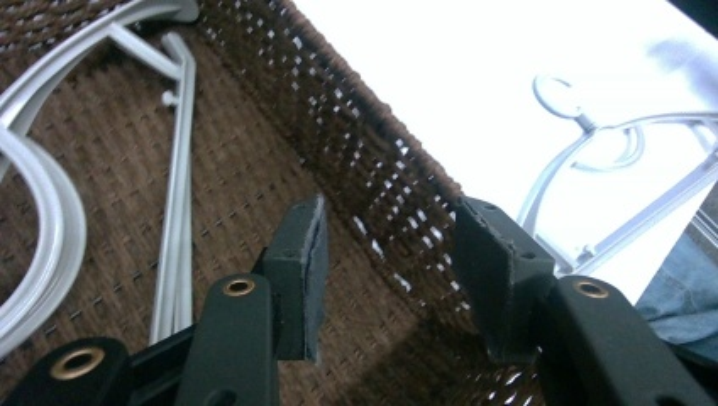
What is the distance between the camera and the basket wall located at [364, 153] (inches)?
8.2
Depth reading at the spot at [248, 313] (inches)?
2.4
How far do you reckon the spot at [439, 22] is from the spot at [578, 259] (inches)?
11.1
